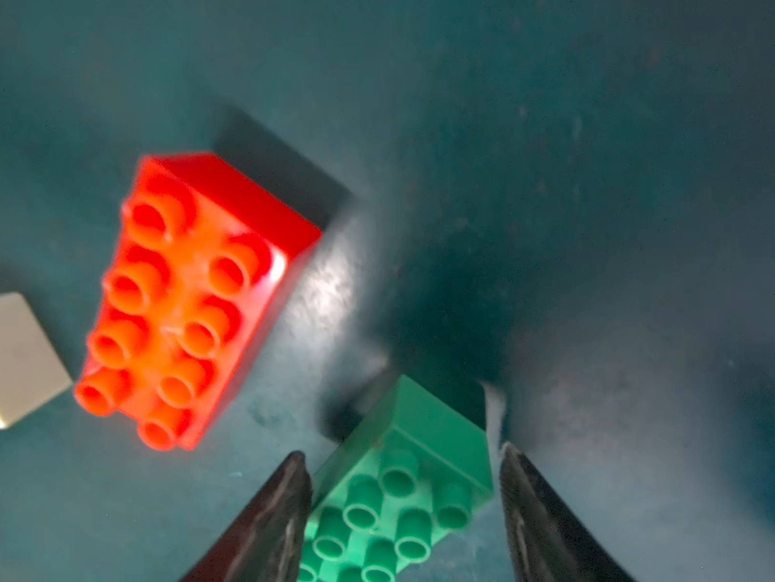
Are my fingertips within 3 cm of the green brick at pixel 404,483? Yep.
